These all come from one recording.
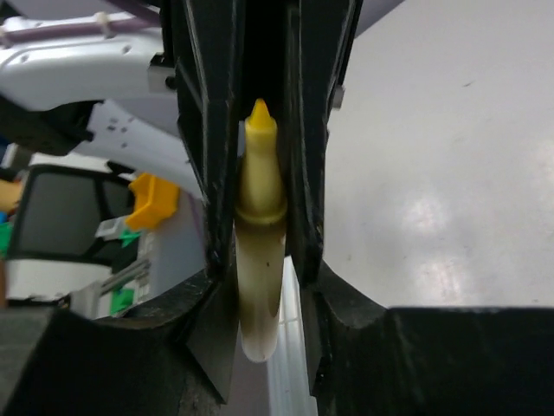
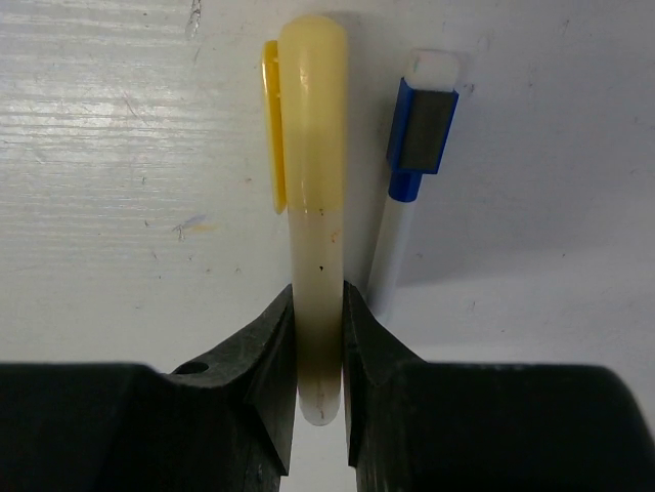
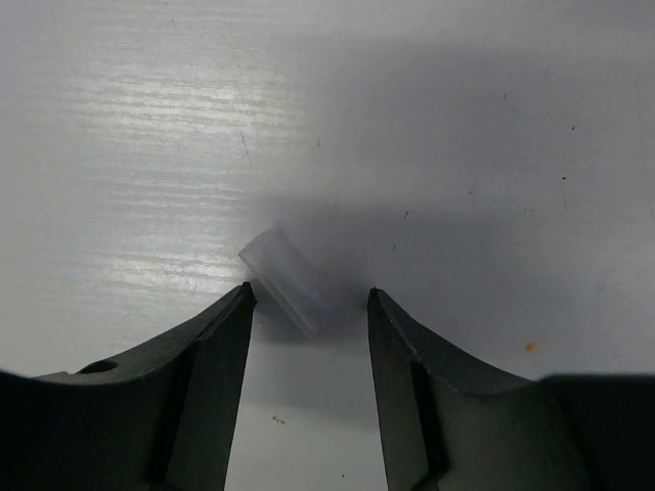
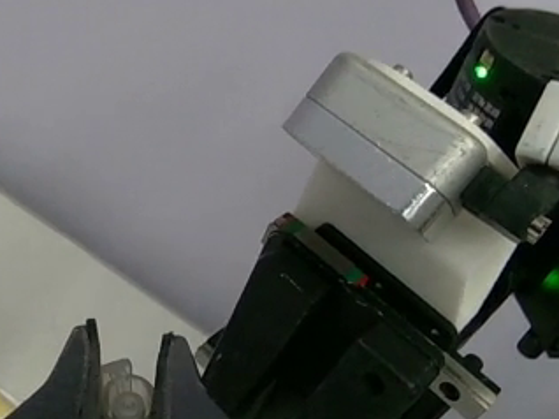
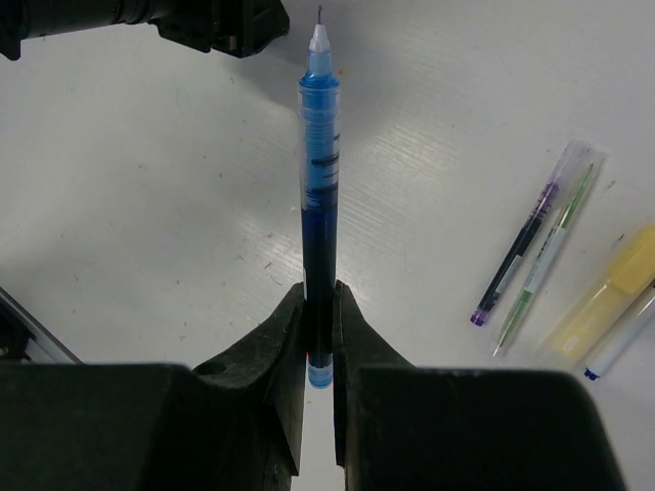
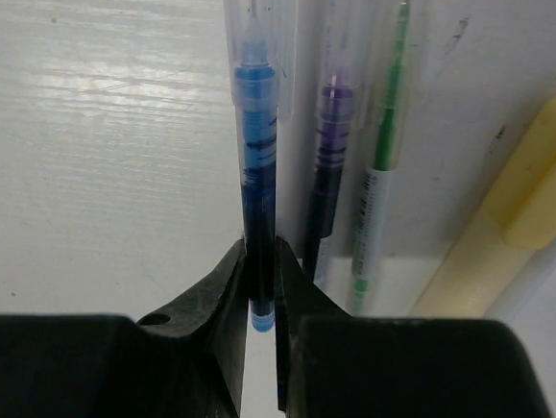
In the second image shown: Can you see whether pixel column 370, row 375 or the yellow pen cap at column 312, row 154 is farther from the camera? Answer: the yellow pen cap at column 312, row 154
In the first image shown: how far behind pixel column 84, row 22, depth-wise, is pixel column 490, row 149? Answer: approximately 0.142 m
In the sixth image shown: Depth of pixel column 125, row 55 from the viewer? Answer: approximately 0.108 m
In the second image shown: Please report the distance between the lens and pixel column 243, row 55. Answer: approximately 0.099 m
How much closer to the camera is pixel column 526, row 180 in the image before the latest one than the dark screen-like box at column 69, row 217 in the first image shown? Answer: 1.107 m
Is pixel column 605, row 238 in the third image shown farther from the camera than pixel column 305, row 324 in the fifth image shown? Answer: yes
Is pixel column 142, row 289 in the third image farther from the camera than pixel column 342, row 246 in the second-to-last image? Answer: no
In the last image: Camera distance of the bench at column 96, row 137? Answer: approximately 0.125 m
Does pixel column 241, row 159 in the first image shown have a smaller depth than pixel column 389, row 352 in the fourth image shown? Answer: yes
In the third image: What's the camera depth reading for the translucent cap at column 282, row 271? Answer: approximately 0.150 m
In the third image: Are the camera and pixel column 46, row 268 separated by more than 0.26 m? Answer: no
